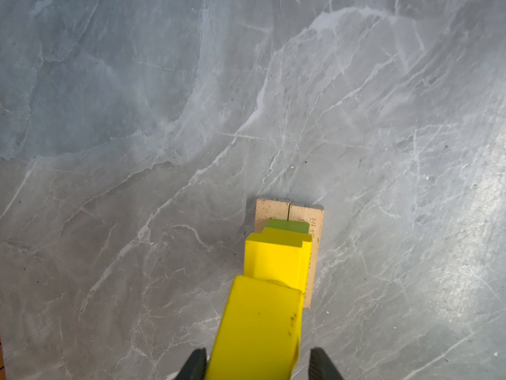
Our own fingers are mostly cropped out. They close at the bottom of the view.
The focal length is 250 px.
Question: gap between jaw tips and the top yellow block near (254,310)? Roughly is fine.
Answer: 2 cm

